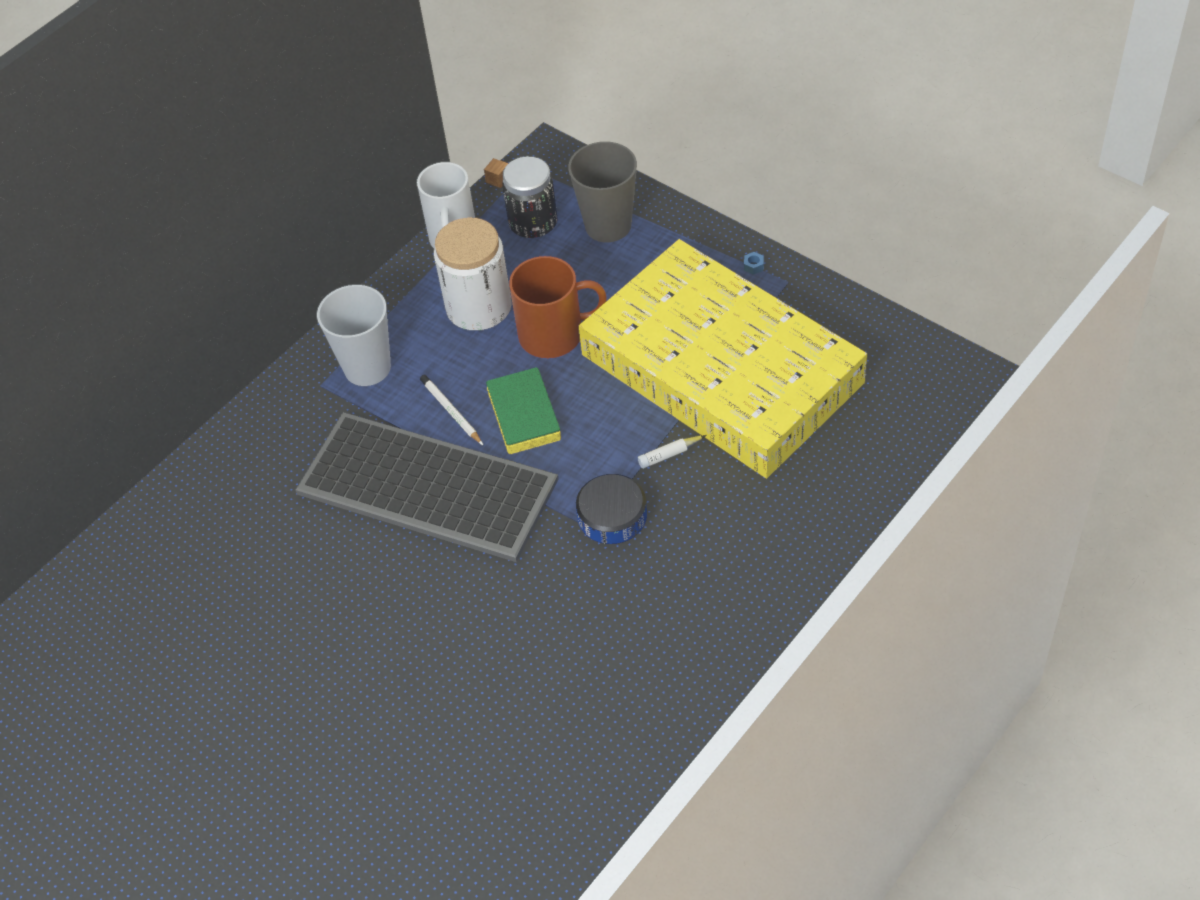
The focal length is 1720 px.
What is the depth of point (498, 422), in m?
2.185
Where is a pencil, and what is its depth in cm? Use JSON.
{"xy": [450, 408], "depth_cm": 220.6}
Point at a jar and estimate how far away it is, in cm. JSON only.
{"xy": [529, 197], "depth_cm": 232.3}
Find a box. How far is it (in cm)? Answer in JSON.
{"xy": [723, 356], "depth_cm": 216.1}
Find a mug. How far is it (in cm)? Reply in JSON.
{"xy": [444, 196], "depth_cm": 229.8}
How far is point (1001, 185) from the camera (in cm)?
336.4
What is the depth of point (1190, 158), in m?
3.371
